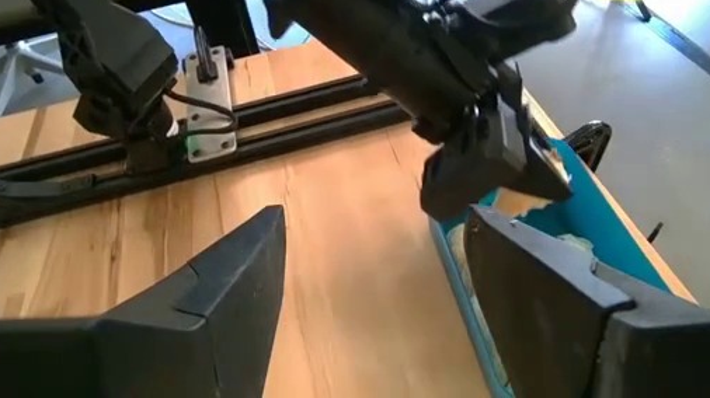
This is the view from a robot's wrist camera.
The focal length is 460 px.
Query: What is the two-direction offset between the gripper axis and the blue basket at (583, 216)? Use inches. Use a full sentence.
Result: To line the gripper up with the blue basket at (583, 216) in its own frame, it should move 7.2 inches right and 4.9 inches down.
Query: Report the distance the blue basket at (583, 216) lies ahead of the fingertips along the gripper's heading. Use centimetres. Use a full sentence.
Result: In the gripper's forward direction, the gap from the tips to the blue basket at (583, 216) measures 22.6 centimetres.
